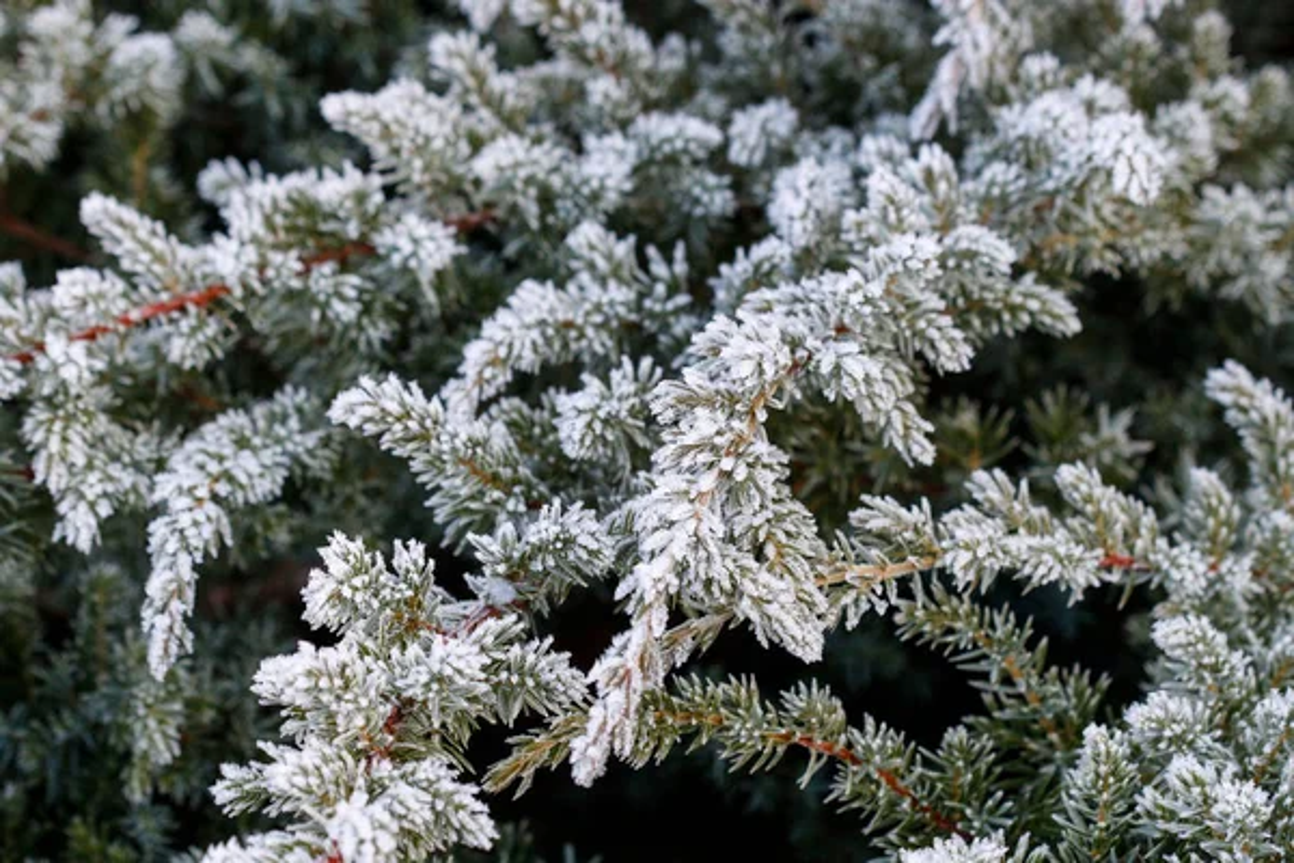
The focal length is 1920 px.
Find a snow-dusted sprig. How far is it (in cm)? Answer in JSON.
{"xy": [742, 473], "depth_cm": 37.6}
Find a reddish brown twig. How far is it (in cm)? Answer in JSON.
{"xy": [878, 773], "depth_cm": 41.0}
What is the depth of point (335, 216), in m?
0.47
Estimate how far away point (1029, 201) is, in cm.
45.1
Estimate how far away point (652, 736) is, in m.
0.39
